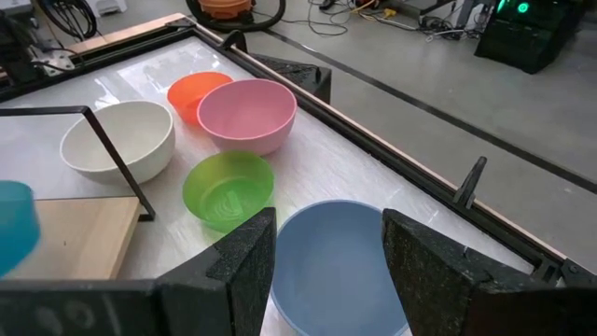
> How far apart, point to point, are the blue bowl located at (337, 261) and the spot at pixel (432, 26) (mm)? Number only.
2955
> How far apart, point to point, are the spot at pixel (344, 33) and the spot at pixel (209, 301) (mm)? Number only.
3026
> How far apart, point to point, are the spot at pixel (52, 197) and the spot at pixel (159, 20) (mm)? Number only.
634
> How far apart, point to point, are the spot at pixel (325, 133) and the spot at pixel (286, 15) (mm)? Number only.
2973
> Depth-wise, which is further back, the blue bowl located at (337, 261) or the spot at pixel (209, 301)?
blue bowl located at (337, 261)
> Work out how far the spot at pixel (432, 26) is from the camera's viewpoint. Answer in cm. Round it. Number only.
270
